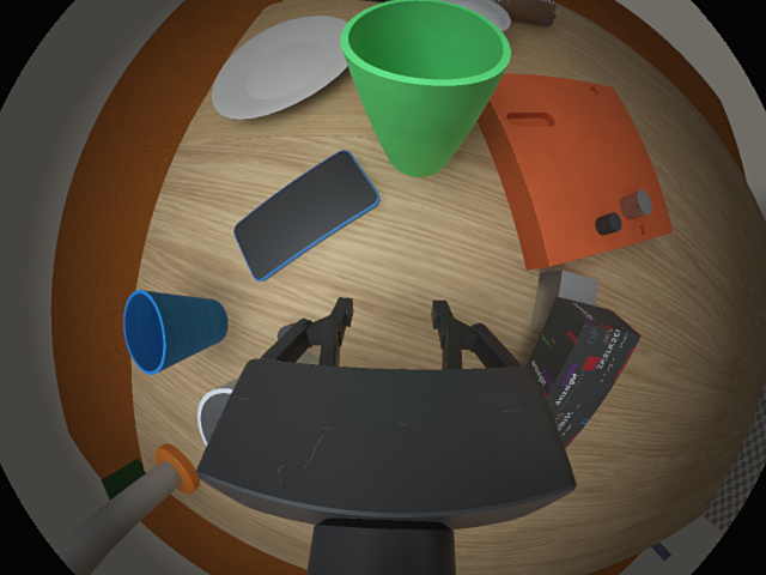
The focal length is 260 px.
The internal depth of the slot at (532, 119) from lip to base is 1.1cm.
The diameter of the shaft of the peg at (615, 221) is 1.7cm.
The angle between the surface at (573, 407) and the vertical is 69 degrees.
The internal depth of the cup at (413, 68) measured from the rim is 13.7cm.
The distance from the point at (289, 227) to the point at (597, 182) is 30.0cm.
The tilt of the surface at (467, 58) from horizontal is 86 degrees.
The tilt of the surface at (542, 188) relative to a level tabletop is 0 degrees.
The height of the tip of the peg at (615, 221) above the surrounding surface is 2.1cm.
